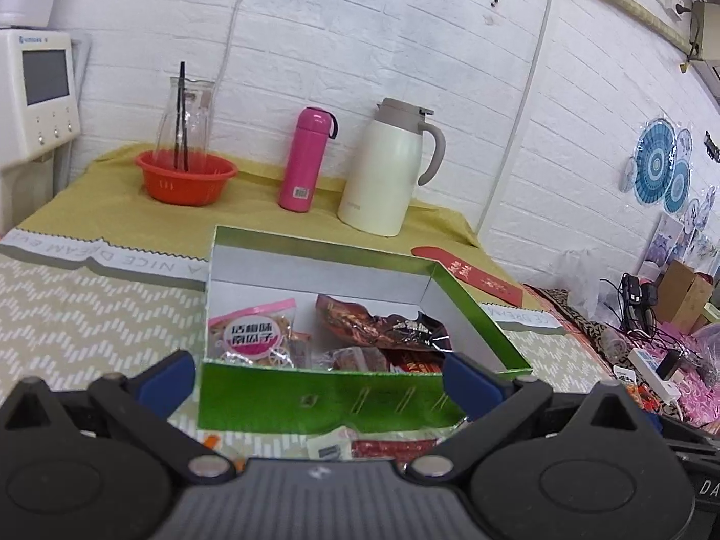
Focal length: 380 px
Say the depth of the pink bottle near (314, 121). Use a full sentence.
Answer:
The pink bottle near (314, 121) sits 665 millimetres from the camera.
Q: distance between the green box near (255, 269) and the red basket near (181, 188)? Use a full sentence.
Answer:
Taking depth into account, the green box near (255, 269) and the red basket near (181, 188) are 247 millimetres apart.
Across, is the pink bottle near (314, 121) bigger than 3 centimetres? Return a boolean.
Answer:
True
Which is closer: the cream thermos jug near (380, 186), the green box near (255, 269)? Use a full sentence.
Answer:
For the cream thermos jug near (380, 186) versus the green box near (255, 269), closer to the camera is the green box.
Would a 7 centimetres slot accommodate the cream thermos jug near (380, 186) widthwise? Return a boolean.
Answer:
False
